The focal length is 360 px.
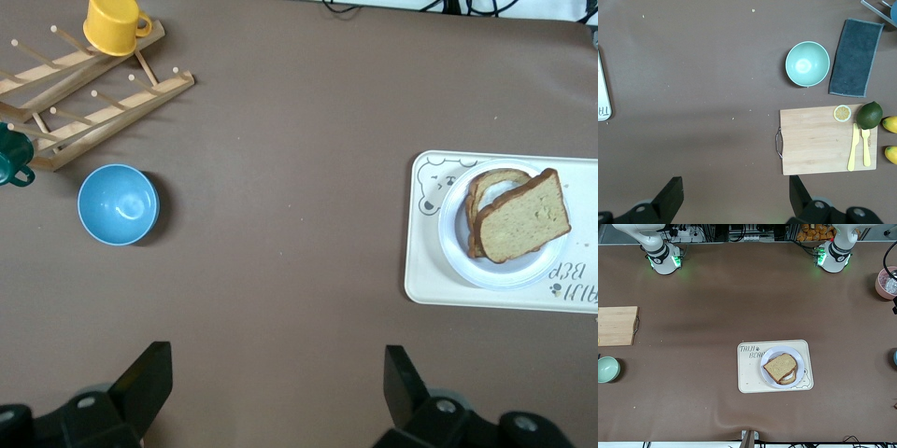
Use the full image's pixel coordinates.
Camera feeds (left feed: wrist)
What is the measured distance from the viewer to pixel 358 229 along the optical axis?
64.3cm

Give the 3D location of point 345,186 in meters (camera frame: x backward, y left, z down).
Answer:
(-0.641, -0.076, -0.073)

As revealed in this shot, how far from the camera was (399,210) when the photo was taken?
64.0 centimetres

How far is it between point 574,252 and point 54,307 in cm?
94.4

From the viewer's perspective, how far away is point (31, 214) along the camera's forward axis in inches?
26.12

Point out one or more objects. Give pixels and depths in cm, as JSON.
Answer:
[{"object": "plate", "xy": [454, 233], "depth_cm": 62.3}]

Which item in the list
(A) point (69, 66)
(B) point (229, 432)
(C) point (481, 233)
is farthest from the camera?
(B) point (229, 432)

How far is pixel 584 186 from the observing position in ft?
2.050

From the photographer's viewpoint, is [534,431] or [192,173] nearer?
[534,431]

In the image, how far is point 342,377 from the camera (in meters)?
0.652

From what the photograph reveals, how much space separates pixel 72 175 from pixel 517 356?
0.870 m

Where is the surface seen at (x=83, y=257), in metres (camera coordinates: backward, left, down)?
(-0.662, 0.402, 0.053)

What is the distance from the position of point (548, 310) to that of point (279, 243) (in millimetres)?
492

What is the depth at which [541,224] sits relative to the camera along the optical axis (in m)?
0.557

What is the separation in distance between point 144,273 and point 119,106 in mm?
294

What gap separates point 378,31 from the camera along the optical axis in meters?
0.631

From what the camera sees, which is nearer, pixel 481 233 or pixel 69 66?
pixel 481 233

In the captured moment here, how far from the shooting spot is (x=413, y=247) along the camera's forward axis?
0.637 metres
